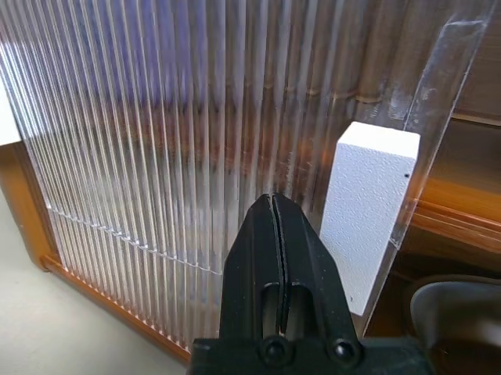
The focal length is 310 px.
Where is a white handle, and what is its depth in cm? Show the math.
Location: (373, 205)
Opposite edges: (322, 220), (390, 235)
Size in pixels = √((390 − 322)² + (235 − 220)²) = 70 px
True size ≈ 1.7 cm
Distance from the camera = focal length × true size ÷ size in pixels = 310 × 1.7 ÷ 70 = 7.5 cm
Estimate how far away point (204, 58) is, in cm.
12.6
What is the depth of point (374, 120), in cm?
9.6
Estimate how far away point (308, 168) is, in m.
0.116
